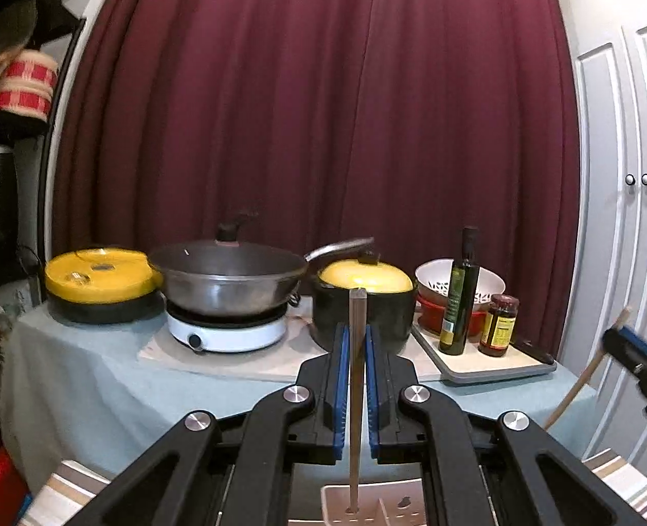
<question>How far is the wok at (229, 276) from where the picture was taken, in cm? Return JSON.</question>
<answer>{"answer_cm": 50.0}</answer>
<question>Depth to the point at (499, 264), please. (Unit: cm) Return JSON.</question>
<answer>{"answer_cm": 95.8}</answer>
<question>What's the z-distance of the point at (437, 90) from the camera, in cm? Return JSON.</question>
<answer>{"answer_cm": 86.1}</answer>
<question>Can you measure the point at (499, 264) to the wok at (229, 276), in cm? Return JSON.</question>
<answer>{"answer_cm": 87.8}</answer>
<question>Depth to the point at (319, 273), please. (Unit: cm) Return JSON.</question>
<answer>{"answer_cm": 64.9}</answer>
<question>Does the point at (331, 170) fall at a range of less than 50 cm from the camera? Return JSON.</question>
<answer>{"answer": false}</answer>
